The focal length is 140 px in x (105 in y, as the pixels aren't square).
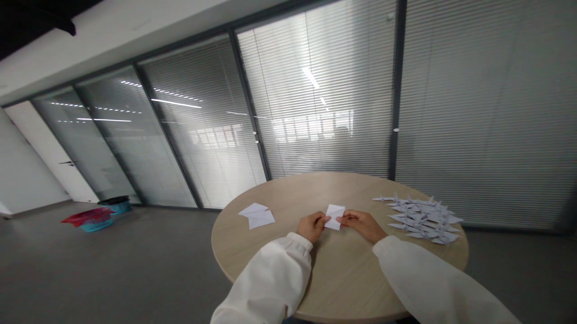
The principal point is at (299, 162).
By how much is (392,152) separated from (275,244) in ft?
3.777

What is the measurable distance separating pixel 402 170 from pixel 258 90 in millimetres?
1468

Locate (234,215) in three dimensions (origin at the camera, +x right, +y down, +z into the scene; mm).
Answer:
(-250, 272, 558)

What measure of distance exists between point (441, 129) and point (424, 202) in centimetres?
88.8

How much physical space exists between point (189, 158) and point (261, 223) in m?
1.703

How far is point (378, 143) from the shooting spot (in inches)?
44.08

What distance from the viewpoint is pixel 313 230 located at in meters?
0.351

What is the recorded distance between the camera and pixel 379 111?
1.010 meters

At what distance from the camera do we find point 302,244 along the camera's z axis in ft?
1.062

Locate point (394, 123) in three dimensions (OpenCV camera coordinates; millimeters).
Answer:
(673, -369, 1008)

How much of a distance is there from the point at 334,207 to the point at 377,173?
3.623 ft

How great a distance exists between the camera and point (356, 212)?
0.386m

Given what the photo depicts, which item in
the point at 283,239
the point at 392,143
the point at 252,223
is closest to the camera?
the point at 283,239

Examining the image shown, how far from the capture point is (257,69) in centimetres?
112.8

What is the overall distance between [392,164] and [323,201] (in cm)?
85.3

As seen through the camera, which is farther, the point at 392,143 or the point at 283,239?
the point at 392,143

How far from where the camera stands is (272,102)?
1.189 meters

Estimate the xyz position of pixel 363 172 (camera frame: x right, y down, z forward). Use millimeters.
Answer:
(600, 120, 1336)

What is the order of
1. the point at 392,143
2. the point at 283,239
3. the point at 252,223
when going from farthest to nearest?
the point at 392,143 > the point at 252,223 > the point at 283,239

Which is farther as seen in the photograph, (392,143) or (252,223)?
(392,143)

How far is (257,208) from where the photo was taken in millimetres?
601

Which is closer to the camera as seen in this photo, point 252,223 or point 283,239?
point 283,239

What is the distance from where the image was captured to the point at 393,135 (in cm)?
105.4
